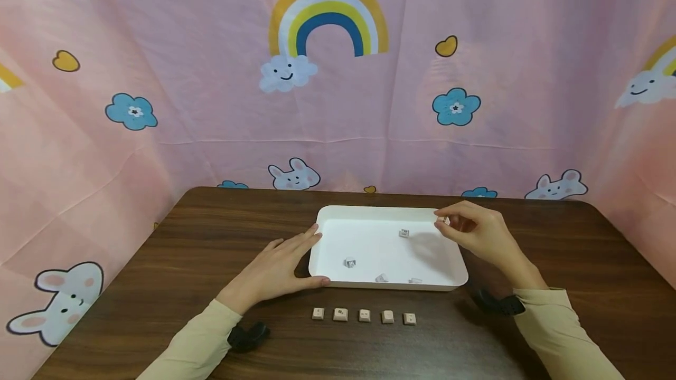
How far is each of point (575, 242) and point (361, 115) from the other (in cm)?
52.8

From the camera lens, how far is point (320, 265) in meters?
0.47

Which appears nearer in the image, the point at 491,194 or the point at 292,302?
the point at 292,302

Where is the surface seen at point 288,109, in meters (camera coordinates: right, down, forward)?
(-0.114, -0.169, 0.484)

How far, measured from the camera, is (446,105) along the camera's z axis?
474 millimetres

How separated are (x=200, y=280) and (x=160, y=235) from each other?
16.8 cm

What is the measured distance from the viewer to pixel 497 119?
0.48 m

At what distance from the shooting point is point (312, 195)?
645 mm

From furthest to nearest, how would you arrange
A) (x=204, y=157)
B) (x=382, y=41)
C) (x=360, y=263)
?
(x=204, y=157), (x=360, y=263), (x=382, y=41)

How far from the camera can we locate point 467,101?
0.46 meters

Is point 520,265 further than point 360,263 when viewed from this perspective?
No

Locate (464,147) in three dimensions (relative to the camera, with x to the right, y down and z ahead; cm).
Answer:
(24.6, -9.7, 53.4)

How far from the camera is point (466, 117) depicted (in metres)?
0.48

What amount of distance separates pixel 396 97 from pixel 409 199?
273 mm

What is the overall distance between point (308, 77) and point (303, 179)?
265 mm

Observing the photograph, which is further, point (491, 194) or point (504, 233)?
point (491, 194)

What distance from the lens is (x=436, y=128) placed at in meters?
0.51

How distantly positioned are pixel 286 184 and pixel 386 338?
0.42 meters

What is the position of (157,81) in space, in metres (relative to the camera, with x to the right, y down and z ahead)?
(-0.352, -0.222, 0.470)

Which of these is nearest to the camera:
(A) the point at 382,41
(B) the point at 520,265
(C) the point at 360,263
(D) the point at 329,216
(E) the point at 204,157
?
(B) the point at 520,265

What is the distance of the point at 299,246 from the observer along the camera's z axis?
44.2 centimetres

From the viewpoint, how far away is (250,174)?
62.1 centimetres

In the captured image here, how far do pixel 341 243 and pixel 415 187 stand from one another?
0.25m
